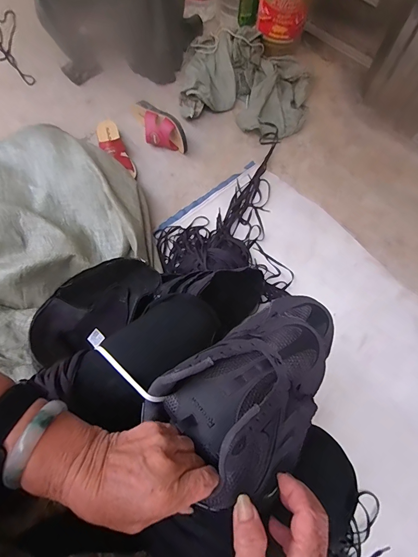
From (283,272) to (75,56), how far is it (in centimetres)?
99.7

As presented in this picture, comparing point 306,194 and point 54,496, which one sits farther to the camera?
point 306,194

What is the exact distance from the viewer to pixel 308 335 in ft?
1.25

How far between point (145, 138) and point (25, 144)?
330 millimetres

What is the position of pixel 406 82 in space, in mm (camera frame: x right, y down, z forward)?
(589, -583, 1000)

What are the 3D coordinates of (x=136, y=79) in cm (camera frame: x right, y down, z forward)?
(-24.4, -67.4, 114.0)

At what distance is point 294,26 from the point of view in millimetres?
1064

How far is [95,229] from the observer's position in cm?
80.4

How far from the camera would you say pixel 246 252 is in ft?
2.91

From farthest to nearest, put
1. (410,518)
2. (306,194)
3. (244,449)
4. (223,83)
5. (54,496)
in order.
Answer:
(223,83) > (306,194) > (410,518) > (244,449) > (54,496)

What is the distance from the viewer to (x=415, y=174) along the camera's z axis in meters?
1.01

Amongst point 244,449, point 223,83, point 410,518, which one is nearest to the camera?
point 244,449

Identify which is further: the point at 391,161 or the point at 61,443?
the point at 391,161

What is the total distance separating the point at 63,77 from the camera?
3.740ft

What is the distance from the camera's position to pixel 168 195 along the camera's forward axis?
97.0 centimetres

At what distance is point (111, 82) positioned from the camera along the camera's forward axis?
114.3cm

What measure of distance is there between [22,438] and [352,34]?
4.933ft

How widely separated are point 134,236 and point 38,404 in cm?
57.1

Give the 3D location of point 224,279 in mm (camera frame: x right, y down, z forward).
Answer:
(33, 2, 707)

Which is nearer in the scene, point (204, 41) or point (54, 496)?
point (54, 496)

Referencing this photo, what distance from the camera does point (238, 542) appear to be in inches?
9.03

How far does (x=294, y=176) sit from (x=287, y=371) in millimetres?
789

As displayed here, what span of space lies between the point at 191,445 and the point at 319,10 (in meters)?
1.50
